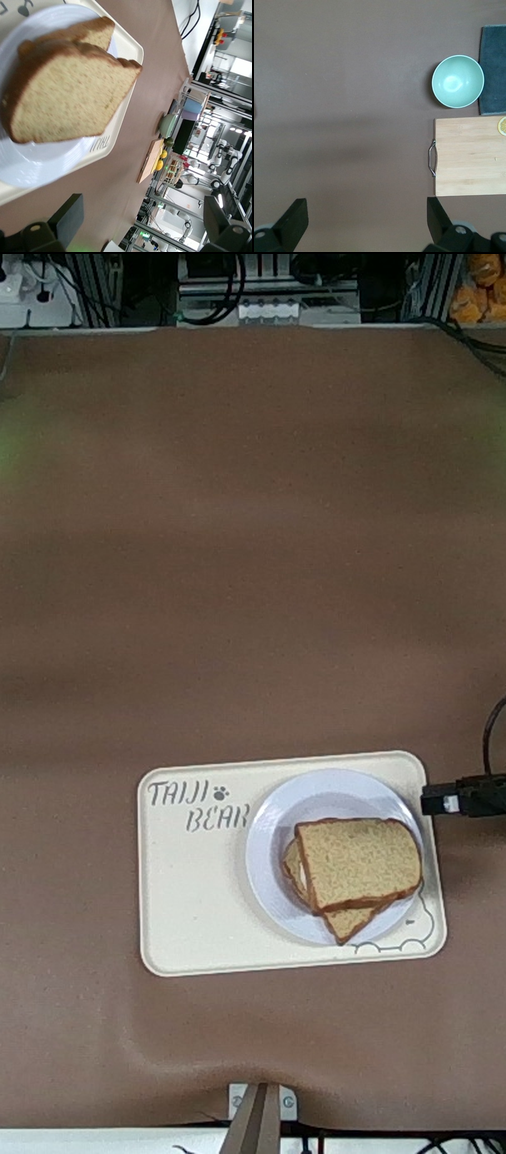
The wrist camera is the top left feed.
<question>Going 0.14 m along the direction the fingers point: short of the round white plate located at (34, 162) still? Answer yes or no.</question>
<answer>no</answer>
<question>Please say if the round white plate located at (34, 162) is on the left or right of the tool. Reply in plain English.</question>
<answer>To grasp the round white plate located at (34, 162), the jaws have to slide left.</answer>
